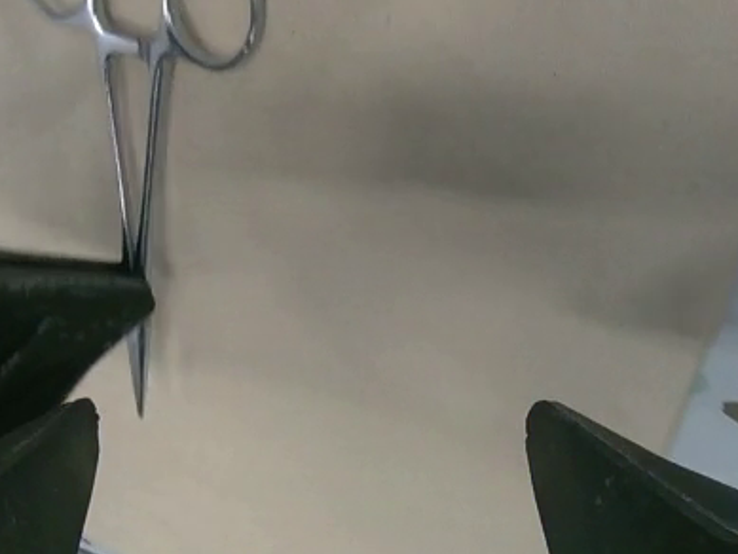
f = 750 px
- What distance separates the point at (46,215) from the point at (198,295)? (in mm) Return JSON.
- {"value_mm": 65}
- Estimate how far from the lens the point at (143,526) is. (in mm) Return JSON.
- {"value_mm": 336}
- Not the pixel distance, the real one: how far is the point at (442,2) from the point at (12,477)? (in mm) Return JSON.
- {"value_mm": 119}
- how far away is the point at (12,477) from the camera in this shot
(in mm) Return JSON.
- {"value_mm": 103}
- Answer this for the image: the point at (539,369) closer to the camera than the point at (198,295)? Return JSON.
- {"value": true}
